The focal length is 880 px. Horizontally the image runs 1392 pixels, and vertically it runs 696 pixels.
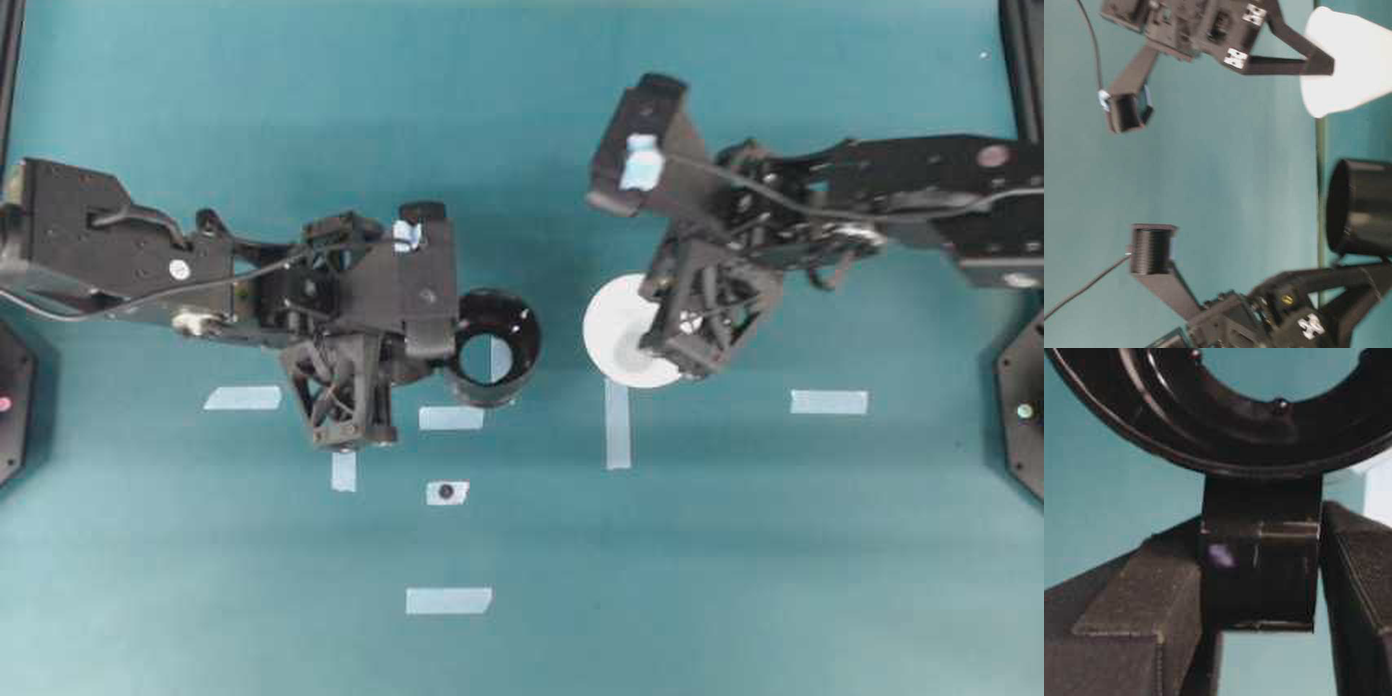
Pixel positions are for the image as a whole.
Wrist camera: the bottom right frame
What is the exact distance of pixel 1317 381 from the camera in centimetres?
21.9

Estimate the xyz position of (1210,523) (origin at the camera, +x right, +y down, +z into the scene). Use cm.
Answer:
(-0.1, 0.0, 12.5)

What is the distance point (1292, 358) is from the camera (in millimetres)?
219

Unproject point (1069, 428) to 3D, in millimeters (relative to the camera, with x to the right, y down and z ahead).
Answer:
(-38, -24, 225)

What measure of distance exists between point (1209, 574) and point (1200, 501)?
99 mm

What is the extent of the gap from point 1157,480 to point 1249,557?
10.2cm

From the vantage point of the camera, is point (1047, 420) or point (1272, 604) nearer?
point (1272, 604)

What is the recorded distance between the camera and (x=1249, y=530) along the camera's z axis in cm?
12.4

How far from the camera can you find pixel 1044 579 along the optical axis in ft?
0.751

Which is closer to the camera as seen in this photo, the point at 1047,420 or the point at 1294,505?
the point at 1294,505

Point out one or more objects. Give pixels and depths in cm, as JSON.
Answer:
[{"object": "handle", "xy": [1261, 553], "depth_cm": 12.5}]

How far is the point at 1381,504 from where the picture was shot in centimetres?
22.0

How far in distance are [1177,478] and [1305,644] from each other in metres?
0.054

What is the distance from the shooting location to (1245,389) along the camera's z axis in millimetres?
220

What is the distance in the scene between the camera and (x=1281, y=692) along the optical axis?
0.226 metres

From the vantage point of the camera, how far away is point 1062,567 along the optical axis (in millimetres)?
228

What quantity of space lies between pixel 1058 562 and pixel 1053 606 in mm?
126
